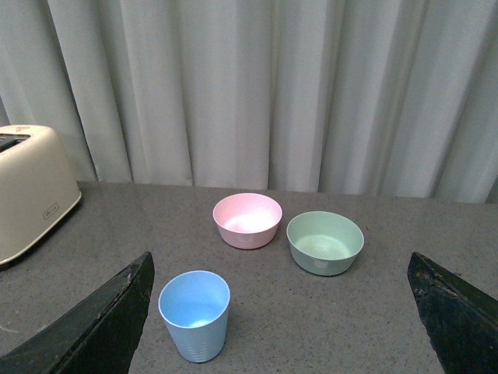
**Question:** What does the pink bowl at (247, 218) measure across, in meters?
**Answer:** Around 0.111 meters across.

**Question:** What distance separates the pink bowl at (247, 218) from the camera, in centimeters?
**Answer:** About 58.7 centimeters from the camera.

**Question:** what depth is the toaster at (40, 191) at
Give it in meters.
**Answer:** It's about 0.523 meters away.

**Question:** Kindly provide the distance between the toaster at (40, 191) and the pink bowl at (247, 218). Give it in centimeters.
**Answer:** 36.1 centimeters or so.

